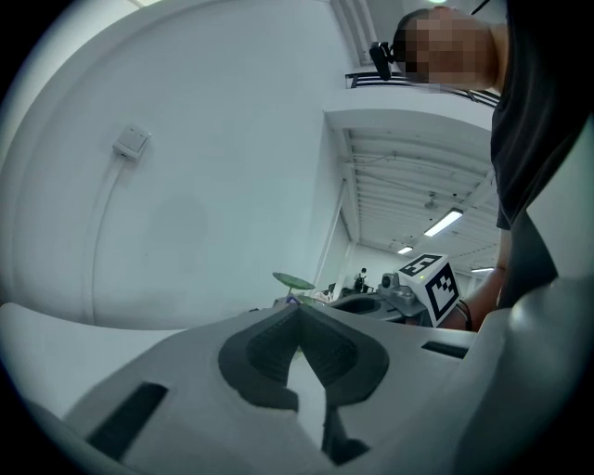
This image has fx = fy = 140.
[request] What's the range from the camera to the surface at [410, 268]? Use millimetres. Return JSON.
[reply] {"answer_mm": 168}
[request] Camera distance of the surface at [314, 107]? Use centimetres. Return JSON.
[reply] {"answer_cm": 90.9}
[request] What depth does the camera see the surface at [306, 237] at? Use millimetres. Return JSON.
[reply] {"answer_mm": 1343}
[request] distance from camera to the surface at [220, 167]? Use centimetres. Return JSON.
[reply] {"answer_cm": 48.4}
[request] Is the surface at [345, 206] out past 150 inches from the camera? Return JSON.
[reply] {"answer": false}
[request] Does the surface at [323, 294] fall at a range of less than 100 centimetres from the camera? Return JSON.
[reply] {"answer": false}
